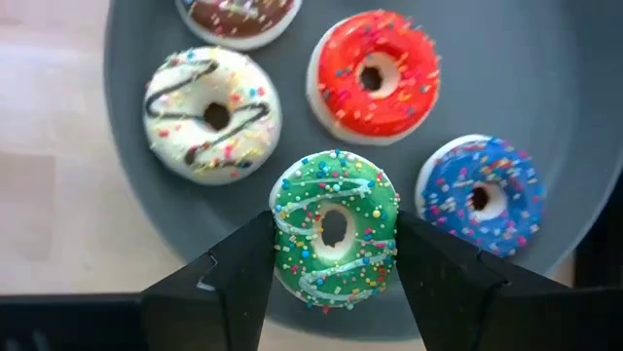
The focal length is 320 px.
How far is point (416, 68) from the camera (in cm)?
11.7
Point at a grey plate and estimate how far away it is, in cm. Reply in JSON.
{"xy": [532, 74], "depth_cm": 13.2}
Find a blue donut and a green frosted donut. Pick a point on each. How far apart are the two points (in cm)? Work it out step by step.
Blue donut: pixel (479, 189), depth ≈ 12.7 cm
Green frosted donut: pixel (334, 276), depth ≈ 9.9 cm
Difference in the image plane ≈ 6.6 cm
Depth difference = 12.7 - 9.9 = 2.8 cm
Distance = √(difference in the image plane² + depth difference²) = √(6.6² + 2.8²) = 7.2 cm
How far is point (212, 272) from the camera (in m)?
0.064
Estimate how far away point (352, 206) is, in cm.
9.9
